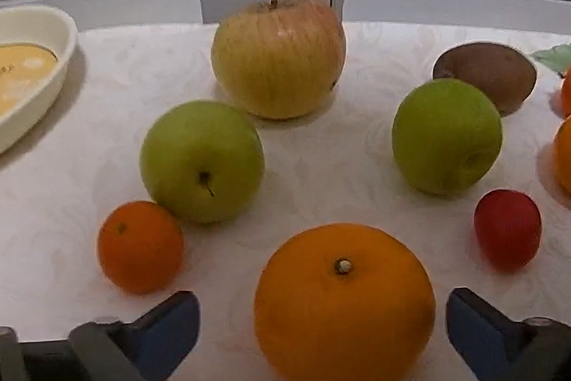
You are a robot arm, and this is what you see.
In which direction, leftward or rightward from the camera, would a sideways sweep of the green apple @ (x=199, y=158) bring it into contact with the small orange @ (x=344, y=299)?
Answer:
rightward
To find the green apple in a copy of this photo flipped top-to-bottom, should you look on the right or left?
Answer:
left
